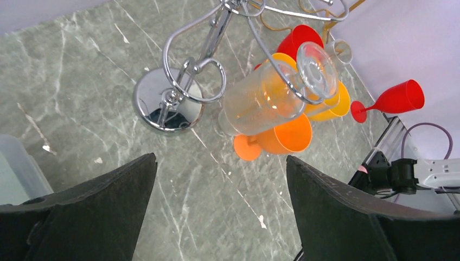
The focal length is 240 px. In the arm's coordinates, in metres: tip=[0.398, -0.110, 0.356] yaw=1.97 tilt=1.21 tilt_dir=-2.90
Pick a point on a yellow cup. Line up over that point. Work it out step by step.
Yellow cup: at (345, 103)
Where the gripper would land: (155, 187)
Error right in the image ~ 0.356 m
Error up in the image ~ 0.180 m
Image right, in the arm's axes = (cos(yaw), sin(yaw)) = (cos(1.97), sin(1.97)) = (-0.389, 0.921)
Image up, in the arm's axes = (-sin(yaw), cos(yaw)) = (-0.921, -0.389)
Move = error right * image right + error up * image up = 0.356 * (-0.389, 0.921) + 0.180 * (-0.921, -0.389) = (-0.304, 0.258) m
Goal = tip + move = (0.398, -0.110) + (-0.304, 0.258) = (0.094, 0.148) m
Length of the move = sqrt((-0.304)**2 + 0.258**2) = 0.399 m
Lined up to begin with (within 0.02 m)? 0.399 >= 0.02, so no
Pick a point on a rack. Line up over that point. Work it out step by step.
Rack: at (170, 105)
Where the gripper would land: (155, 187)
Error right in the image ~ 0.012 m
Error up in the image ~ 0.167 m
Image right, in the arm's axes = (cos(yaw), sin(yaw)) = (cos(1.97), sin(1.97)) = (-0.389, 0.921)
Image up, in the arm's axes = (-sin(yaw), cos(yaw)) = (-0.921, -0.389)
Move = error right * image right + error up * image up = 0.012 * (-0.389, 0.921) + 0.167 * (-0.921, -0.389) = (-0.158, -0.054) m
Goal = tip + move = (0.398, -0.110) + (-0.158, -0.054) = (0.240, -0.164) m
Length of the move = sqrt((-0.158)**2 + (-0.054)**2) = 0.167 m
Lined up to begin with (within 0.02 m)? 0.167 >= 0.02, so no
